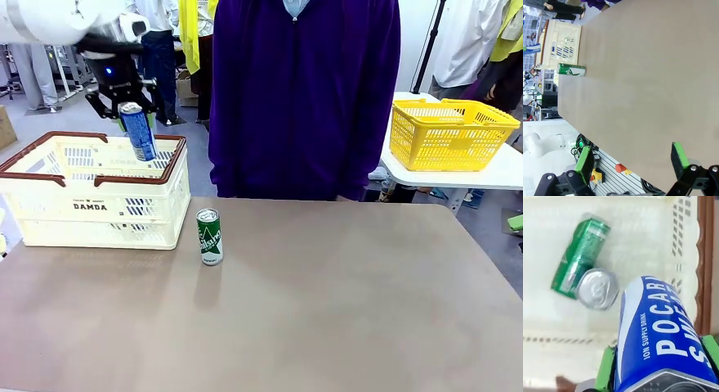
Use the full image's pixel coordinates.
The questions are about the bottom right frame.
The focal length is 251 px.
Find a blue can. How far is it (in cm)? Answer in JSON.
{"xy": [658, 363], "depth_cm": 9.9}
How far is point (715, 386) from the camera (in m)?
0.096
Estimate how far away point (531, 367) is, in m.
0.265
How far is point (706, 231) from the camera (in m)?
0.249
